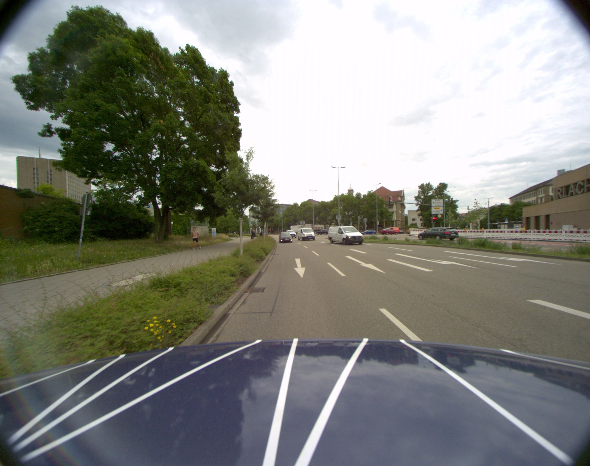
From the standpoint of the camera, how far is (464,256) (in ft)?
36.2

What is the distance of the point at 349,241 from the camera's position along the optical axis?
20287 mm

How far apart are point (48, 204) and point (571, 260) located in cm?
3594

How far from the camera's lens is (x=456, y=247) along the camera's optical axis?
46.7 feet

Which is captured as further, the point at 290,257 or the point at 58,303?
the point at 290,257

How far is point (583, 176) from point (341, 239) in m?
26.6

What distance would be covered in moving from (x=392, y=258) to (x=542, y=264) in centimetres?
548

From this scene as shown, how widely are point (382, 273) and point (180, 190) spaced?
1588cm

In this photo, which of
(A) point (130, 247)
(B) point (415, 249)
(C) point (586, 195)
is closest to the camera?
(B) point (415, 249)

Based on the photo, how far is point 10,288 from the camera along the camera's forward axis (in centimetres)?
564

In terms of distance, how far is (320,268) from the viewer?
30.1 ft

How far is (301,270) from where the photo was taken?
29.3 ft

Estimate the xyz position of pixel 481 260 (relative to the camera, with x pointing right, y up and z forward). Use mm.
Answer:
(8453, -1165, 9448)

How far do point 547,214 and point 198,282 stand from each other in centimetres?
4326

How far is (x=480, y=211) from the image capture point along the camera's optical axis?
105 feet

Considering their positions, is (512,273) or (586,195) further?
(586,195)

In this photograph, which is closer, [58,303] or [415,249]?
[58,303]

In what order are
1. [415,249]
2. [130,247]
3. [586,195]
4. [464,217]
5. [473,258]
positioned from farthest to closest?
1. [464,217]
2. [586,195]
3. [130,247]
4. [415,249]
5. [473,258]

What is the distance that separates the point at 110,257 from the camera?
1043 cm

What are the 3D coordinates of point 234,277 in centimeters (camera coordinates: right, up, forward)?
(-174, -118, 586)

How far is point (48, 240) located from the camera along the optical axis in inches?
680

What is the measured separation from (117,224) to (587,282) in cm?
3381

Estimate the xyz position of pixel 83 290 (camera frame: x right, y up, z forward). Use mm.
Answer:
(-5784, -1516, 5647)
